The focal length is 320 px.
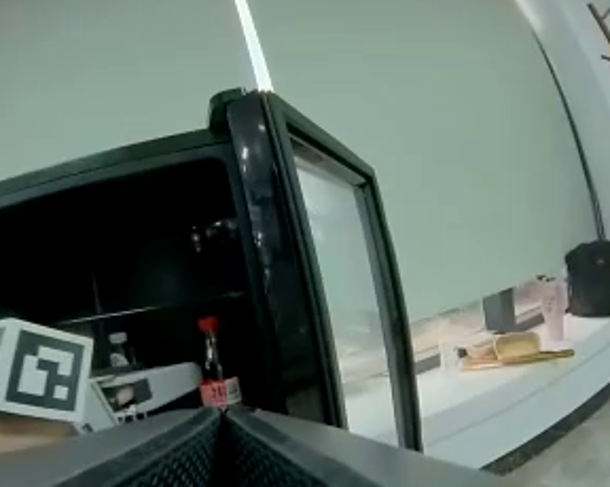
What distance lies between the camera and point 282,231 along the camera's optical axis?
25.4 centimetres

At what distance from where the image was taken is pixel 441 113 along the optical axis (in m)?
1.275

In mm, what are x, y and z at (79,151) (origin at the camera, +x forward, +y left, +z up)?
(891, 755, 324)

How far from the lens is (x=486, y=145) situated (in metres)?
1.322

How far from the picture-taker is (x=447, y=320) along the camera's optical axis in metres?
1.226

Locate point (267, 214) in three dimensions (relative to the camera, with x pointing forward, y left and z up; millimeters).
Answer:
(256, 29, 23)

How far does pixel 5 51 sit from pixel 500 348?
2.273 metres

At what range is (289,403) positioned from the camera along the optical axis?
24.5cm

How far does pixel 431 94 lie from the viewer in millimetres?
1274

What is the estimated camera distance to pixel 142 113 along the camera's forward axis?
3.158 ft

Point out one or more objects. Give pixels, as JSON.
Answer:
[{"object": "fridge", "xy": [123, 259]}]

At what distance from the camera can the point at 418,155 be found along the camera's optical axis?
1215 mm

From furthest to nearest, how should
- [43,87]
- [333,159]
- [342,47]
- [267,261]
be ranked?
1. [342,47]
2. [43,87]
3. [333,159]
4. [267,261]

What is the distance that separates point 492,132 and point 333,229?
1.296 meters

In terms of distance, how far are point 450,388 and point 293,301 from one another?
3.269 ft

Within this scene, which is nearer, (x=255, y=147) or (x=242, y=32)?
(x=255, y=147)

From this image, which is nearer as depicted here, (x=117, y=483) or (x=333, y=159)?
(x=117, y=483)

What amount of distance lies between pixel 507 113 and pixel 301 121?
1.524m
